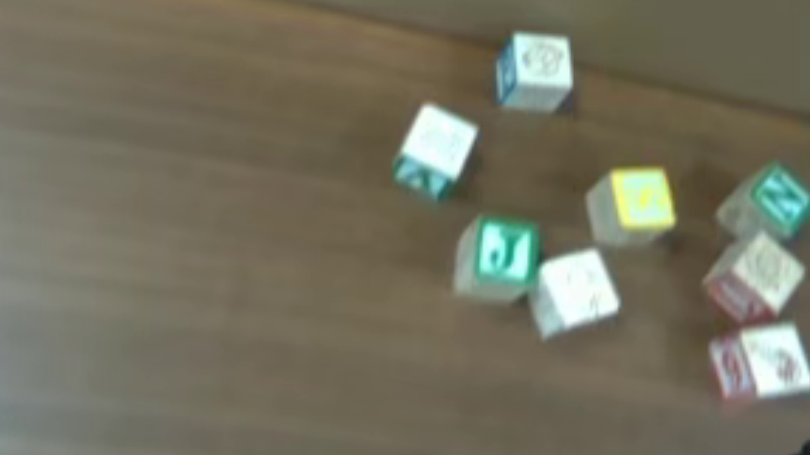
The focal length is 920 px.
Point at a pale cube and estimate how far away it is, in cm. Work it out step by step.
Location: (577, 292)
Edge pixels: (532, 304), (607, 279)
Span in the image = √((607 − 532)² + (304 − 279)²) = 79 px
True span ≈ 3.7 cm
Depth = focal length × true span ÷ span in the image = 920 × 3.7 ÷ 79 = 43.1 cm
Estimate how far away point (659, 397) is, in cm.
44.7
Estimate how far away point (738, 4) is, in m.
0.452
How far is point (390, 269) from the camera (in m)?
0.447
